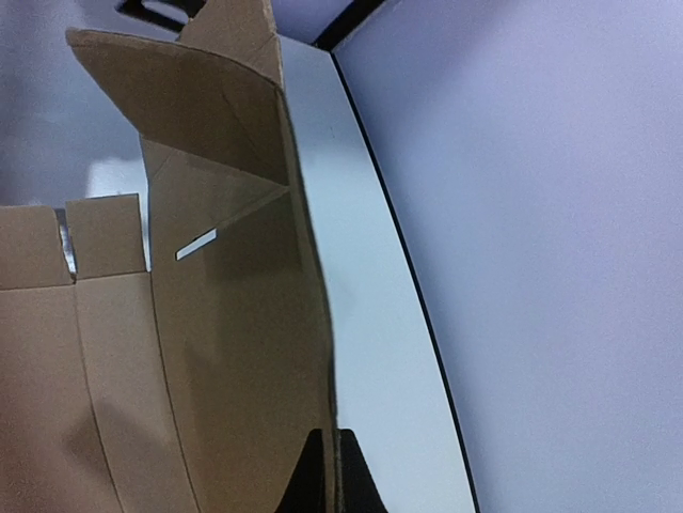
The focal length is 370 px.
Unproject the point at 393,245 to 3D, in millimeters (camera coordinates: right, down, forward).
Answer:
(88, -17, 522)

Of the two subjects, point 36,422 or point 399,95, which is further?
point 399,95

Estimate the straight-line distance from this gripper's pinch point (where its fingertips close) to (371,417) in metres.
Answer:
0.326

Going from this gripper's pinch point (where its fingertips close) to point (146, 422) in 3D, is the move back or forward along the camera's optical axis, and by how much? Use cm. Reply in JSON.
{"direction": "forward", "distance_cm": 13.0}

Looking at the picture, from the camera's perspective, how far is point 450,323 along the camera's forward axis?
0.527m

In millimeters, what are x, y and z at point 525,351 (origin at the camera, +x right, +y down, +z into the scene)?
(264, 128, 440)

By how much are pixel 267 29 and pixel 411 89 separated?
0.487 metres

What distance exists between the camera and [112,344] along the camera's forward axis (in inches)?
8.86

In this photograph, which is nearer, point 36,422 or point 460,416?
point 36,422

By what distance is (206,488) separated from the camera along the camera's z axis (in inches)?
8.13

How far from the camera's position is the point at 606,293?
0.358 meters

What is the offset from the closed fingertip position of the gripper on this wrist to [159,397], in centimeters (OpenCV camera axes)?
(-12.6, 5.0, 14.0)

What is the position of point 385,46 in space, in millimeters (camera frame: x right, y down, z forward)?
(95, -372, 570)

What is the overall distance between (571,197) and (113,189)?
0.506m

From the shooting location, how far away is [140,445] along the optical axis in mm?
215

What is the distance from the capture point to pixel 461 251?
0.508 metres

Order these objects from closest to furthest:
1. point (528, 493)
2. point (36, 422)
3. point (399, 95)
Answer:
point (36, 422) < point (528, 493) < point (399, 95)

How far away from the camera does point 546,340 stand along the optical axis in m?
0.417

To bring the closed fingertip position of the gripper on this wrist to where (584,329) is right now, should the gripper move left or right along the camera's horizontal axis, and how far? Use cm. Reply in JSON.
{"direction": "right", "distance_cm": 31.8}

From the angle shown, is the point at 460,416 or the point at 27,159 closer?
the point at 27,159

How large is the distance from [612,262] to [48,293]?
55.8cm

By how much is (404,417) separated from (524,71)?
0.484 m

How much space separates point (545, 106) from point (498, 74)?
0.086 metres

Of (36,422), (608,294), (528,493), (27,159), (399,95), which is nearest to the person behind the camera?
(36,422)

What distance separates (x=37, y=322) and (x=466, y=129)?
54.5cm

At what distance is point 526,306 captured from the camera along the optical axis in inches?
17.25

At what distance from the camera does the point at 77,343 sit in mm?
210
